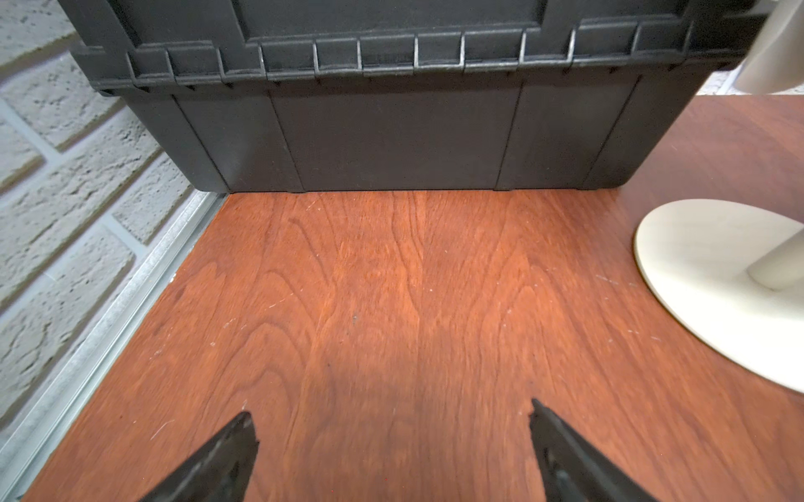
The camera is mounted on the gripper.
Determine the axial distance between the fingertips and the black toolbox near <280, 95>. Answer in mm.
149 millimetres in the pointing direction.
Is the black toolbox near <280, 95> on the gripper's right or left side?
My answer: left.
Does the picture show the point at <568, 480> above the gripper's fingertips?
No.
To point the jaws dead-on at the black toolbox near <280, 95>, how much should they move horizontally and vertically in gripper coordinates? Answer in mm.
The gripper should go 76 millimetres to the left and 94 millimetres up.
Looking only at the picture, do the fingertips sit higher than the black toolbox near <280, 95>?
No.
